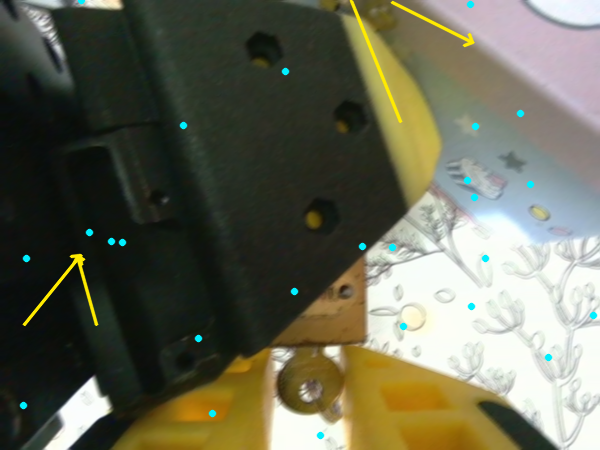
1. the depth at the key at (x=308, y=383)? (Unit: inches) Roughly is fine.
3 in
